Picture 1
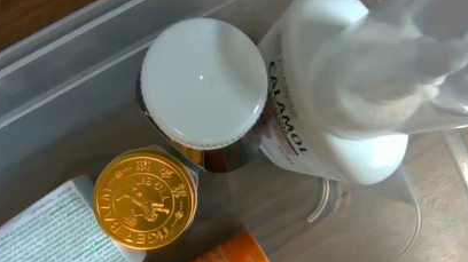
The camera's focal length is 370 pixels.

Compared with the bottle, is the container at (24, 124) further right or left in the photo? left
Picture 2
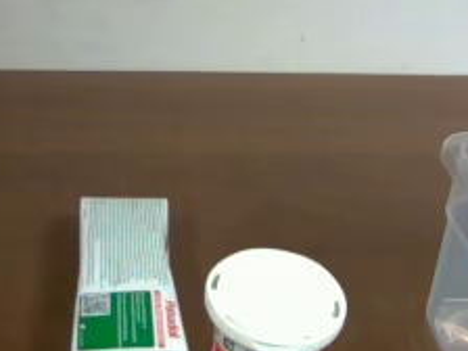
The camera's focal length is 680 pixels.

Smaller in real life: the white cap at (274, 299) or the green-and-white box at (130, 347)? white cap
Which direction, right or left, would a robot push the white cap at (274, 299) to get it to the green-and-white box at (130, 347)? left
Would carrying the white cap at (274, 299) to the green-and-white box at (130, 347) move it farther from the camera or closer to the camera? farther
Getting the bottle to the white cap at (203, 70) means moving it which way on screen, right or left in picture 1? left
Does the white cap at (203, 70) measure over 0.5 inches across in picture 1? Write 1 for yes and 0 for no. 1
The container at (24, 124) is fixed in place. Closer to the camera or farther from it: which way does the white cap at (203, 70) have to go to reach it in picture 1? farther
